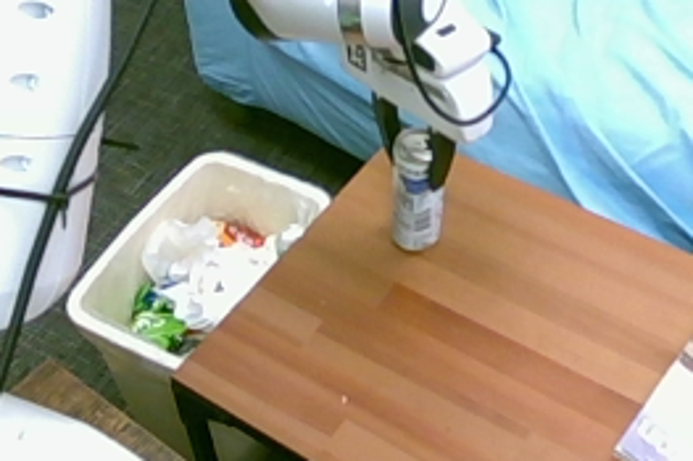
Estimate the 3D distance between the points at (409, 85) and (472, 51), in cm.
9.2
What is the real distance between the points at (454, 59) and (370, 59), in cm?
14.1
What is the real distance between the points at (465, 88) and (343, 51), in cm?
18.7
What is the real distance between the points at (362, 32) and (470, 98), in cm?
14.9
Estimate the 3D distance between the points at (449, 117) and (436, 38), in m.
0.080
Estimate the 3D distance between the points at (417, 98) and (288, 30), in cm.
18.5
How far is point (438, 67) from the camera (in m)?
0.948
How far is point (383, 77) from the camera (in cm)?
106.3
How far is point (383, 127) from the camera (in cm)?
112.8
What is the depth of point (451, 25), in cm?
97.3
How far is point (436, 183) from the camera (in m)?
1.093
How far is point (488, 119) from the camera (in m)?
1.000
